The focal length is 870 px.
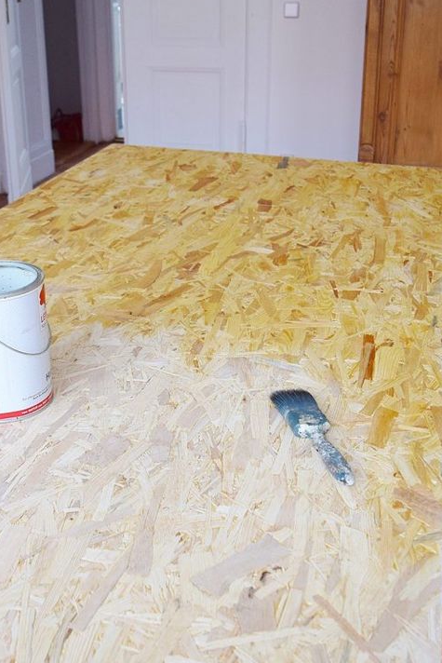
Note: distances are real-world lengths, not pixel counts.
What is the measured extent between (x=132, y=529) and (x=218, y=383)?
0.35m

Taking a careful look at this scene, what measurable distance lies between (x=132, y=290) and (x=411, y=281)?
0.49 m

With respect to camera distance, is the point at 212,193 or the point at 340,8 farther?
the point at 340,8

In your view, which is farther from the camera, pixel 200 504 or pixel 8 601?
pixel 200 504

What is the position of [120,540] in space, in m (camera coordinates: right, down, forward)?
(-0.10, 0.21, 0.88)

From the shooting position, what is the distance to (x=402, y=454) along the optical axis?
1038 mm

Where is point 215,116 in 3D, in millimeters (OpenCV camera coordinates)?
(-32, -1158, 4734)

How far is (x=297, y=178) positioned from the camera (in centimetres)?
221

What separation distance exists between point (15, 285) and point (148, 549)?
1.46 ft

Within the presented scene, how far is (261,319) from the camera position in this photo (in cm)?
141

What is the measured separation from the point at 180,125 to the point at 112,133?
2.16 meters

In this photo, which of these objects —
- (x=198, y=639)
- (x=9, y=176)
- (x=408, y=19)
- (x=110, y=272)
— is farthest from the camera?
(x=9, y=176)

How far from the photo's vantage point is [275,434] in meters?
1.08

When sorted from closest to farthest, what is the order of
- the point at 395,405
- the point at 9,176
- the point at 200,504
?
the point at 200,504 < the point at 395,405 < the point at 9,176

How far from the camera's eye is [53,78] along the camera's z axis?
7.16 meters

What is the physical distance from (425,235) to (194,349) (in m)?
0.71

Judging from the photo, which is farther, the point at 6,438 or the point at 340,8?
the point at 340,8

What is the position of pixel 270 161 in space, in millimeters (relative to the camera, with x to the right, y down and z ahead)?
(132, -457, 2365)

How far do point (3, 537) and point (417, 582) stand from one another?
1.36 ft

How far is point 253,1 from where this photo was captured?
4.46 metres

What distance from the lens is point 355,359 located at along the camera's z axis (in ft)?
4.19

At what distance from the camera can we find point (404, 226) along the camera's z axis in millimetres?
1850

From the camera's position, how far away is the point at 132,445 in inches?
41.2
